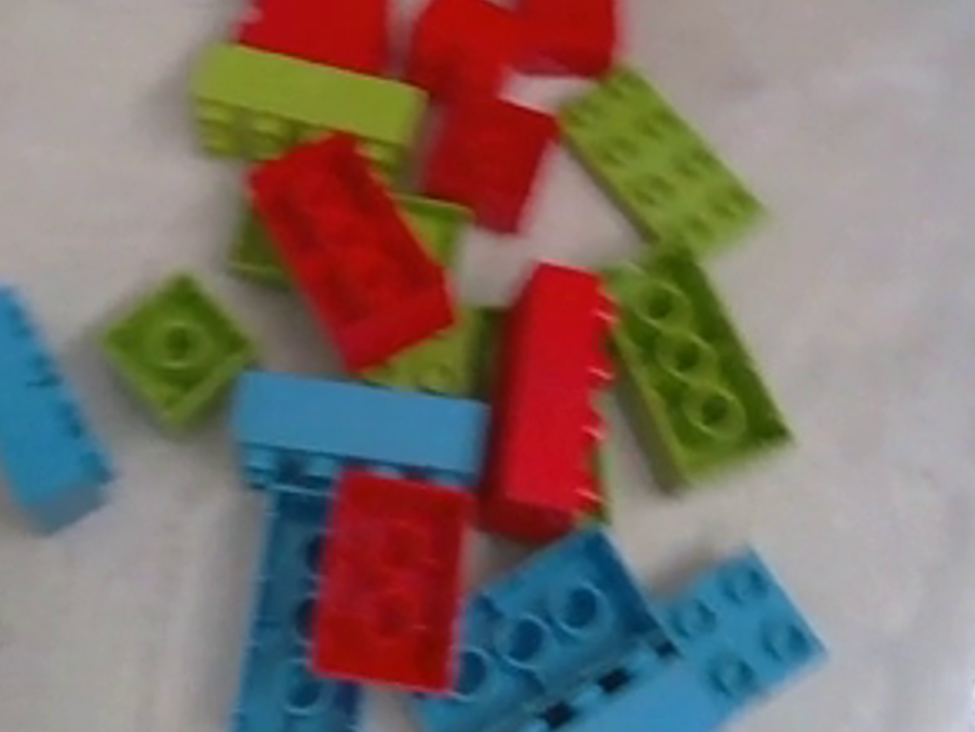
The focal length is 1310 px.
Prompt: If the two objects switched spots, which would shift left in the camera's view, the blue brick at <301, 430> or the blue lego at <44, 447>?
A) the blue brick B) the blue lego
Response: A)

Prompt: After rotating the frame by 180°, which direction from the blue brick at <301, 430>, left or right, would you look to find the lime brick at <627, 134>?
A) left B) right
Response: A)

Prompt: A list of the two items meant to run from left to right was accidentally written right to left. Which item heads that mistaken list, the lime brick at <627, 134> or the blue lego at <44, 447>?
A) the blue lego B) the lime brick
Response: B)

Prompt: If the robot must leave behind whichever item appears nearer the bottom of the photo, which of the lime brick at <627, 134> or the blue brick at <301, 430> does it take?
A) the blue brick B) the lime brick
Response: B)

Prompt: Turn the image a quarter turn anticlockwise: which of the lime brick at <627, 134> or the blue lego at <44, 447> is then nearer the left-hand edge?
A) the lime brick B) the blue lego
Response: A)

